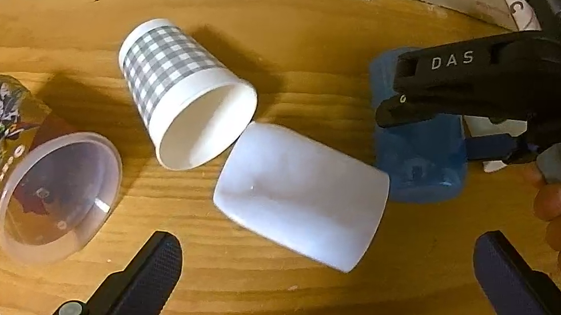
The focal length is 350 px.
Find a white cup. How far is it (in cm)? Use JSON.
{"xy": [290, 189], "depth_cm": 18.2}
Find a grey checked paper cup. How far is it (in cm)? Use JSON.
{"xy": [195, 106], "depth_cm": 18.3}
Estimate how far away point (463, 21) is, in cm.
37.0
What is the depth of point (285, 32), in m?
0.293
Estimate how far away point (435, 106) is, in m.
0.169
